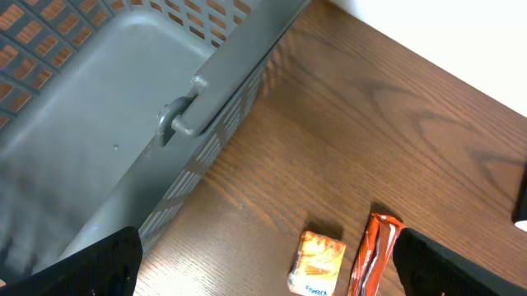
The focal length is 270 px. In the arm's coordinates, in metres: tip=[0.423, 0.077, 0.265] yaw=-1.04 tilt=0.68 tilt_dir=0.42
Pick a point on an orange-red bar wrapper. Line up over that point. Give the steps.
Orange-red bar wrapper: at (384, 227)
Where the gripper would land: (247, 217)
Error right in the picture: about 0.180 m
Error up in the picture: about -0.012 m
Picture right, in the arm's axes = (cos(yaw), sin(yaw)) = (cos(-1.04), sin(-1.04)) = (0.506, -0.862)
Picture up, in the arm's axes = (-sin(yaw), cos(yaw)) = (0.862, 0.506)
Move = error right * picture right + error up * picture up = 0.180 * (0.506, -0.862) + (-0.012) * (0.862, 0.506) = (0.081, -0.161) m
Target = tip + move = (0.423, 0.077) + (0.081, -0.161) = (0.504, -0.084) m
Length of the move = sqrt(0.081^2 + (-0.161)^2) = 0.180 m
Lined up already (within 0.02 m)? 0.180 >= 0.02, so no
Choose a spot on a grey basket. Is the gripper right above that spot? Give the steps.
Grey basket: at (103, 57)
Where the gripper would land: (247, 217)
Error right in the picture: about -0.215 m
Error up in the picture: about 0.225 m
Picture right, in the arm's axes = (cos(yaw), sin(yaw)) = (cos(-1.04), sin(-1.04)) = (0.506, -0.862)
Picture up, in the arm's axes = (-sin(yaw), cos(yaw)) = (0.862, 0.506)
Move = error right * picture right + error up * picture up = -0.215 * (0.506, -0.862) + 0.225 * (0.862, 0.506) = (0.085, 0.299) m
Target = tip + move = (0.423, 0.077) + (0.085, 0.299) = (0.508, 0.376) m
Length of the move = sqrt(0.085^2 + 0.299^2) = 0.311 m
Lined up (within 0.02 m)? 0.311 >= 0.02, so no
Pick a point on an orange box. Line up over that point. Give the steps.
Orange box: at (314, 275)
Where the gripper would land: (247, 217)
Error right in the picture: about 0.081 m
Error up in the picture: about -0.066 m
Picture right, in the arm's axes = (cos(yaw), sin(yaw)) = (cos(-1.04), sin(-1.04)) = (0.506, -0.862)
Picture up, in the arm's axes = (-sin(yaw), cos(yaw)) = (0.862, 0.506)
Move = error right * picture right + error up * picture up = 0.081 * (0.506, -0.862) + (-0.066) * (0.862, 0.506) = (-0.016, -0.103) m
Target = tip + move = (0.423, 0.077) + (-0.016, -0.103) = (0.407, -0.026) m
Length of the move = sqrt((-0.016)^2 + (-0.103)^2) = 0.104 m
Lined up already (within 0.02 m)? 0.104 >= 0.02, so no
